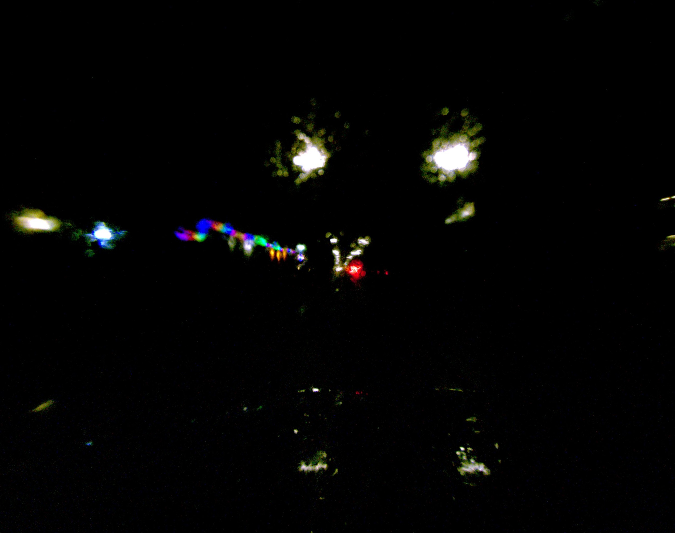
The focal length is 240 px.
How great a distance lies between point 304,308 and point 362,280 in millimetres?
19515

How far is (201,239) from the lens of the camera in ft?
60.1

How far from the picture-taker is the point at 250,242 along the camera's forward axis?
27.3 metres

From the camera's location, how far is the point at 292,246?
161 ft

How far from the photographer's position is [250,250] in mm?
27212

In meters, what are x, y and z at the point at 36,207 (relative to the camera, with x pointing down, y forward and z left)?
(-2.38, 9.14, 11.68)

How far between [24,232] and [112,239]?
70.0 feet

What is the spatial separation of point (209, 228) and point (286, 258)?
25.6 metres

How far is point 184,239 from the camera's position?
658 inches

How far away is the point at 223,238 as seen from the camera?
67.5 ft

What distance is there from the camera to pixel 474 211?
131ft

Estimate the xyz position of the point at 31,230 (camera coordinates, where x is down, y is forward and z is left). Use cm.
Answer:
(-144, 877, 1136)

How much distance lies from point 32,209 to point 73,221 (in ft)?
4.56

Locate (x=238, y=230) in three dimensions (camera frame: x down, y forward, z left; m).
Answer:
(-3.93, 24.29, 10.25)

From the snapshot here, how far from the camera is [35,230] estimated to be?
8.82 m

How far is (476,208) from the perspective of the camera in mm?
39583
